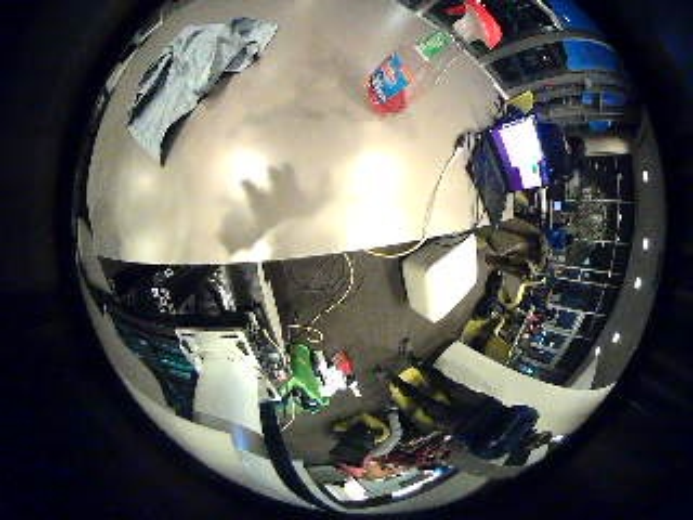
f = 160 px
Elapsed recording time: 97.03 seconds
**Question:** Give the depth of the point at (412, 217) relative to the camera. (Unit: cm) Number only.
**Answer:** 35.7

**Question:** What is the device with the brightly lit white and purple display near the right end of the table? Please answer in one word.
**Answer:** Laptop

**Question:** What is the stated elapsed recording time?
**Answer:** 97.03 seconds

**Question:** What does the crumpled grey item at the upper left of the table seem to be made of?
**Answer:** Fabric

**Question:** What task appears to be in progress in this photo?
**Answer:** The task is unclear, but it may involve handling the grey cloth or the packet on the table.

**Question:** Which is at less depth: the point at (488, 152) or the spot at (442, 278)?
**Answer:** point at (488, 152)

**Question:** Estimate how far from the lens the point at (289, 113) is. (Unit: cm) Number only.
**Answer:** 23.0

